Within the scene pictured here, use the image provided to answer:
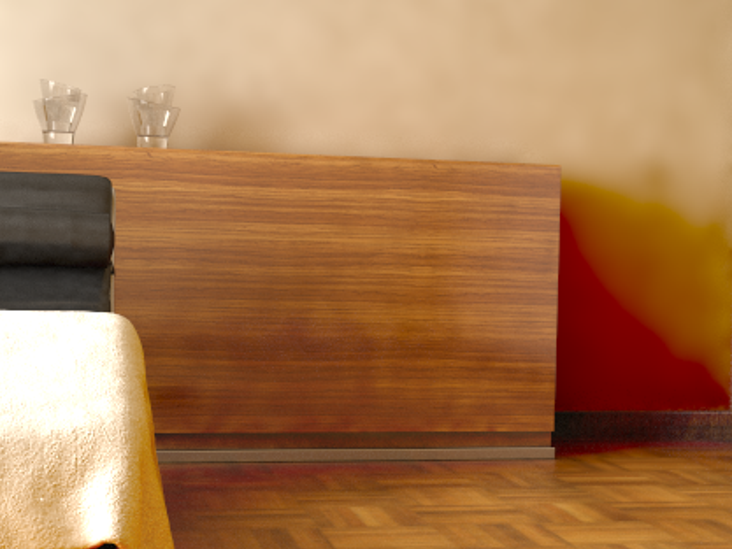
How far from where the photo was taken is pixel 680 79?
5.22 meters

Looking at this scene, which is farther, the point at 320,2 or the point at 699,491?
the point at 320,2

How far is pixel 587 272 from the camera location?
5.18m

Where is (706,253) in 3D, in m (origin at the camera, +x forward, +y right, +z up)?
(5.26, 1.17, 0.07)

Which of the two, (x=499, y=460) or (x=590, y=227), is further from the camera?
(x=590, y=227)

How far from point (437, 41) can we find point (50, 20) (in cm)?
123

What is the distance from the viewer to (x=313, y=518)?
12.1 ft

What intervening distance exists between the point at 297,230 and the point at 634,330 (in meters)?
1.33

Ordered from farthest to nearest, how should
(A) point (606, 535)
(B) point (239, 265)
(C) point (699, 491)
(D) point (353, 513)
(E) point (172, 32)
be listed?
(E) point (172, 32)
(B) point (239, 265)
(C) point (699, 491)
(D) point (353, 513)
(A) point (606, 535)

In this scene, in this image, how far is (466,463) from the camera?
15.1 ft

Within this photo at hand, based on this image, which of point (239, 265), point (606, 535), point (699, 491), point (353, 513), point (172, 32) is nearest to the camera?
point (606, 535)

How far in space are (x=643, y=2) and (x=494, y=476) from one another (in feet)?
5.91

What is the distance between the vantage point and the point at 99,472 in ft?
7.81

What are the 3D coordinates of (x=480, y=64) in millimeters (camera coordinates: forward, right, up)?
(5091, 378, 697)

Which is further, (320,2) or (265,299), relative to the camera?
(320,2)

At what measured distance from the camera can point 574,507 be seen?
3873mm

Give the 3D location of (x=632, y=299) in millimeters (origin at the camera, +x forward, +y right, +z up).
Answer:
(5210, 905, -83)

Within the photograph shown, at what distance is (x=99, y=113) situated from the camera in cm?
487

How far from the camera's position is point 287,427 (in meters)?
4.56

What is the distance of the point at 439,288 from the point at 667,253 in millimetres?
1010

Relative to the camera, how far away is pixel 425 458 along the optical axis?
4.65 meters

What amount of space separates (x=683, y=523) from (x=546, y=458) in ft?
3.50

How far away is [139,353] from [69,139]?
1.96 meters
